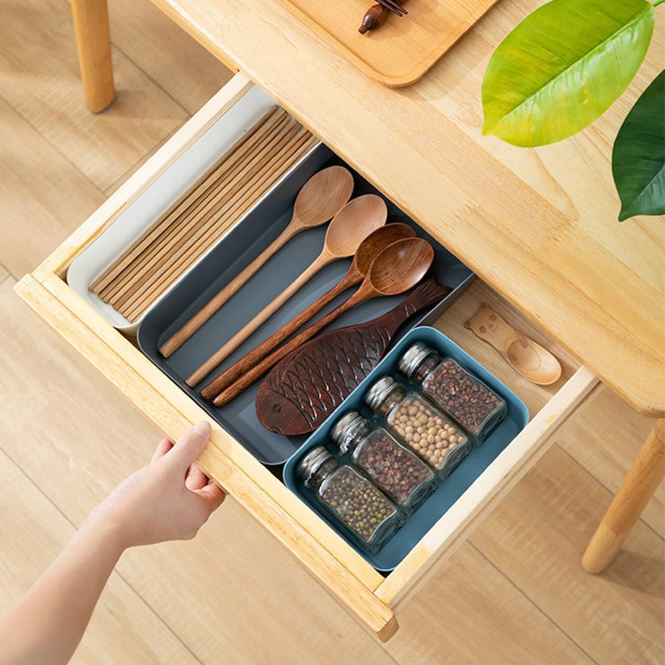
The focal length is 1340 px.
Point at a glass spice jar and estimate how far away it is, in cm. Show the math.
Location: (419, 425)
Endpoints: (373, 384), (461, 461)
Size in the image = √((461 - 373)² + (461 - 384)²) = 117 px
Real size ≈ 10.0 cm
Distance from the camera = focal length × real size / size in the image = 1340 × 10.0 / 117 = 114.5 cm
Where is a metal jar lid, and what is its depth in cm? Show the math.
Location: (346, 429)
Endpoints: (337, 444), (356, 411)
Size in the image = √((356 - 337)² + (444 - 411)²) = 38 px
Real size ≈ 3.2 cm
Distance from the camera = focal length × real size / size in the image = 1340 × 3.2 / 38 = 112.8 cm
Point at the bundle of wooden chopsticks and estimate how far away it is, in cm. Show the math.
Location: (203, 213)
Endpoints: (111, 305), (298, 123)
Size in the image = √((298 - 111)² + (305 - 123)²) = 261 px
Real size ≈ 23.4 cm
Distance from the camera = focal length × real size / size in the image = 1340 × 23.4 / 261 = 120.1 cm
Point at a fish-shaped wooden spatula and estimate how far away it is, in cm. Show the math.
Location: (333, 367)
Endpoints: (261, 422), (445, 286)
Size in the image = √((445 - 261)² + (422 - 286)²) = 229 px
Real size ≈ 20.0 cm
Distance from the camera = focal length × real size / size in the image = 1340 × 20.0 / 229 = 117.0 cm
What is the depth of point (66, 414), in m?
1.493
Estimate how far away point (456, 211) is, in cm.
104.4
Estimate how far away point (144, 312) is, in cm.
118.2
